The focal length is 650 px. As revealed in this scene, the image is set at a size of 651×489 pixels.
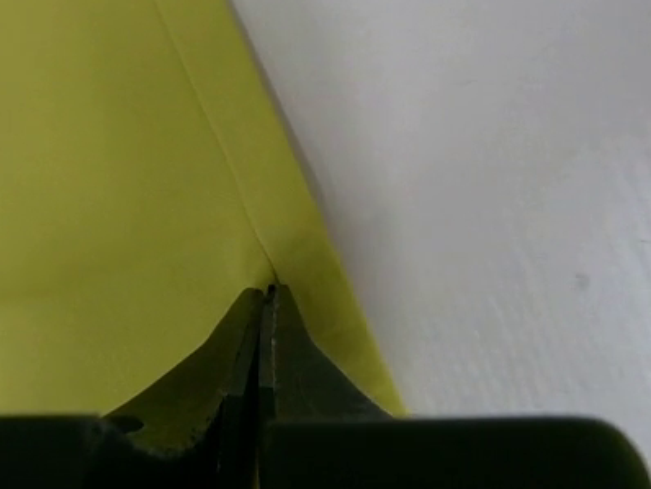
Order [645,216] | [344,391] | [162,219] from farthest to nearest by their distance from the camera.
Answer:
[162,219] > [645,216] > [344,391]

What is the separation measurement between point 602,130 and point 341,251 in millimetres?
58

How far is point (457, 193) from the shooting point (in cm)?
13.6

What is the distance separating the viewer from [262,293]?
13.8 cm

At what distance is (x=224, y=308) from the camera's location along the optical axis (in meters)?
0.151

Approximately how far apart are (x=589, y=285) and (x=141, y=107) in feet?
0.345

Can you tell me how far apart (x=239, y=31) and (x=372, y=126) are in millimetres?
37

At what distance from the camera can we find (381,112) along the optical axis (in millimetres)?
137

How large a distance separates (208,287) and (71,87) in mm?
58

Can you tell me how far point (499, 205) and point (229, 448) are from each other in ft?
0.345

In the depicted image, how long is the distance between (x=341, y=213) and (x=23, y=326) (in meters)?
0.088

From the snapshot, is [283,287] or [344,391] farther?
[283,287]

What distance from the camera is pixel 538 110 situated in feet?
0.427

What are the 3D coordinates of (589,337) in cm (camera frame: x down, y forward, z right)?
(1.9, 13.4, 5.3)

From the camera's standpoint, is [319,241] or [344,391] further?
[319,241]

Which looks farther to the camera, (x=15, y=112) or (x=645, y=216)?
(x=15, y=112)

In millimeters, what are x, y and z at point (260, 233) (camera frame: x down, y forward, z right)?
(-3, 147, -15)

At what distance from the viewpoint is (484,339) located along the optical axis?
13.8 cm

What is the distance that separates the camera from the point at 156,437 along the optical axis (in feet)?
0.225

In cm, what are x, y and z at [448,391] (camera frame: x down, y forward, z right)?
(3.1, 14.1, 2.6)

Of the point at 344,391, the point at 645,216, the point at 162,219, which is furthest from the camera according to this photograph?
the point at 162,219

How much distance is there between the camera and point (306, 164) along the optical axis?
5.61 inches

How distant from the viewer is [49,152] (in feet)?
0.505
